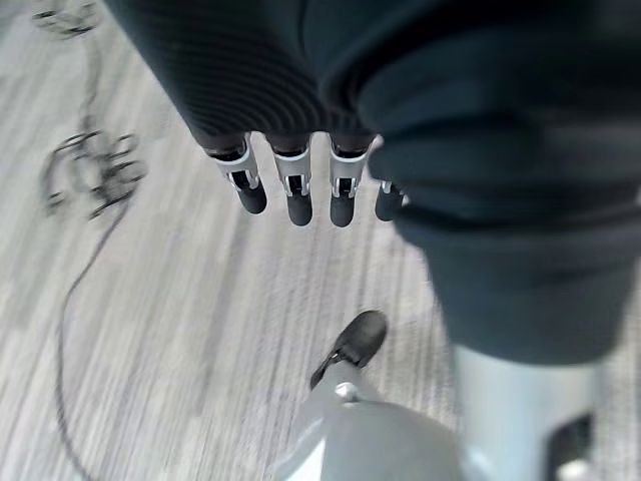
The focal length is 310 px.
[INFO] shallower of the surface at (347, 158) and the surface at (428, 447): the surface at (347, 158)
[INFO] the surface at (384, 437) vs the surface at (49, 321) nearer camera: the surface at (384, 437)
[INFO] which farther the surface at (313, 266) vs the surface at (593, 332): the surface at (313, 266)
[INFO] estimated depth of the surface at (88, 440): 512 millimetres
